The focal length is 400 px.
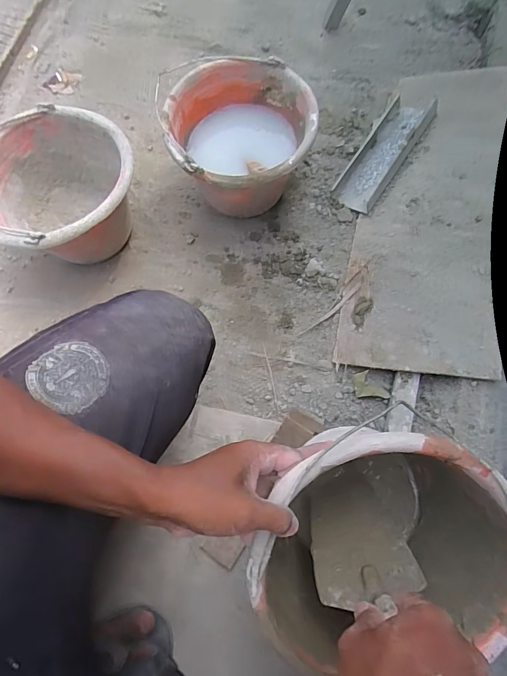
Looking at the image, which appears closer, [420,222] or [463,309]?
[463,309]

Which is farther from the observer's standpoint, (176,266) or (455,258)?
(176,266)

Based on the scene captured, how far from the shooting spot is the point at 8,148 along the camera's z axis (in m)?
0.640

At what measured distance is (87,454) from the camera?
0.300 meters

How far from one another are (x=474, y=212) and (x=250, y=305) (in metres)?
0.400

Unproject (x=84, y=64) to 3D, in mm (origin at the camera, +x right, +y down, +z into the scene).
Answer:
(-370, -596, 868)

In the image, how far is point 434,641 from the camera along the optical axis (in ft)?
0.723

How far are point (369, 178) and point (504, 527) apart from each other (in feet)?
1.986

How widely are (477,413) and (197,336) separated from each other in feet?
1.378

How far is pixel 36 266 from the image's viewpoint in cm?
72.8

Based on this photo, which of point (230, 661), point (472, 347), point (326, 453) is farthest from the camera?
point (472, 347)

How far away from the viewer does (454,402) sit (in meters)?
0.587

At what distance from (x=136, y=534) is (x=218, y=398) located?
0.739 feet

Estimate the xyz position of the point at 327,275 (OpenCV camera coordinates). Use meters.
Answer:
(0.130, -0.109, 0.699)

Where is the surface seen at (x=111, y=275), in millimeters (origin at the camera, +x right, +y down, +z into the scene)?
(-252, -111, 707)

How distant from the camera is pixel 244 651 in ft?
1.652

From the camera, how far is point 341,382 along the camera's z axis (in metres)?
0.635

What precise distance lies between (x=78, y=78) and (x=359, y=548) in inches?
39.72

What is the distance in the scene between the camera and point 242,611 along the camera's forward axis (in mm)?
519

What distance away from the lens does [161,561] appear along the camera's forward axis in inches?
21.72

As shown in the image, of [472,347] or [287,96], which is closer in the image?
[472,347]

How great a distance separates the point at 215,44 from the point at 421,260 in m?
0.688

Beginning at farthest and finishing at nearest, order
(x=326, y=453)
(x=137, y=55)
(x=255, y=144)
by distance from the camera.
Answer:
1. (x=137, y=55)
2. (x=255, y=144)
3. (x=326, y=453)
